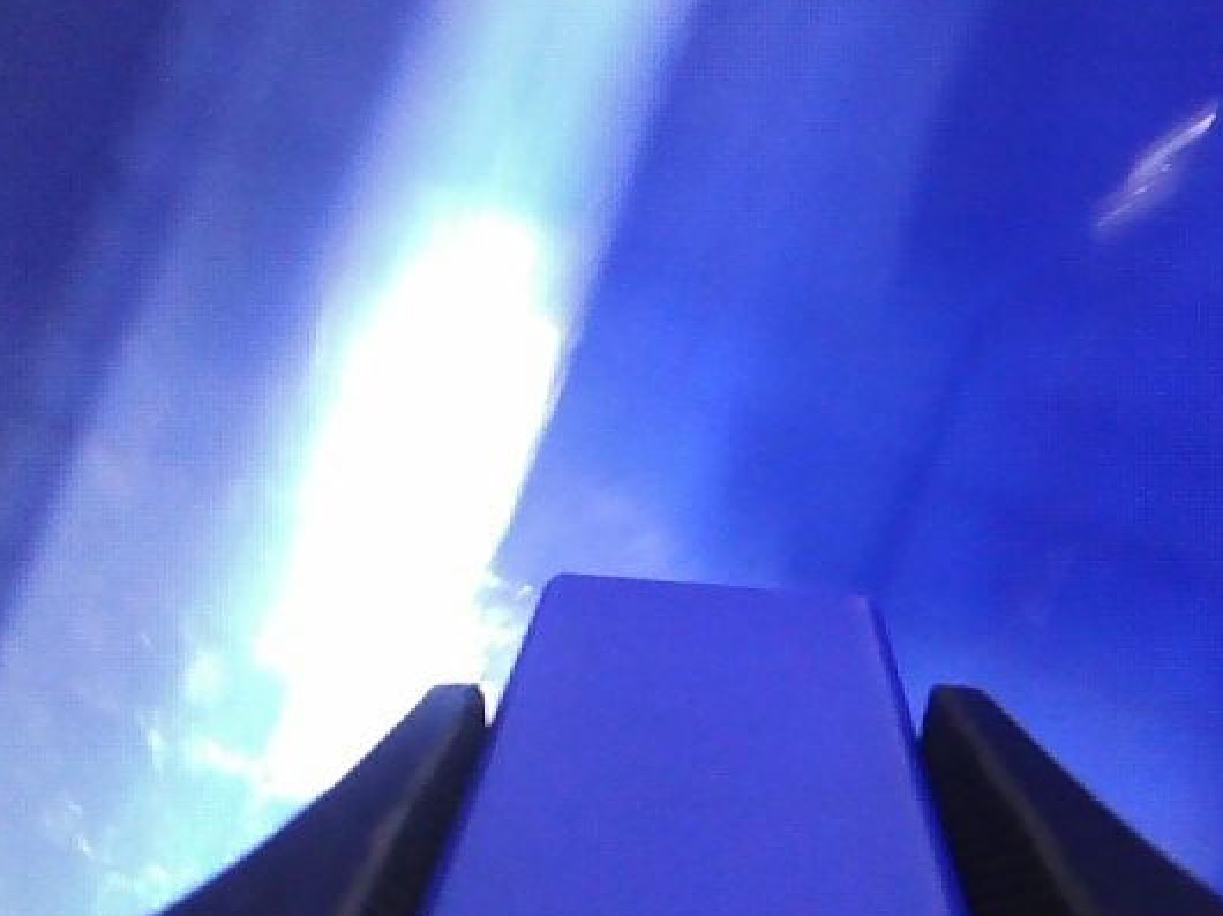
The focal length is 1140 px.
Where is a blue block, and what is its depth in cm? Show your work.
Position in the image: (698, 871)
Opposite edges: (462, 823), (935, 830)
Apparent size = sqrt((935 - 462)^2 + (830 - 823)^2) = 473 px
Actual size ≈ 3.8 cm
Depth = focal length * actual size / apparent size = 1140 * 3.8 / 473 = 9.2 cm
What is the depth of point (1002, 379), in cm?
28.1
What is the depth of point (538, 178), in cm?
28.4
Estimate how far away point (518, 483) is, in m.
0.282
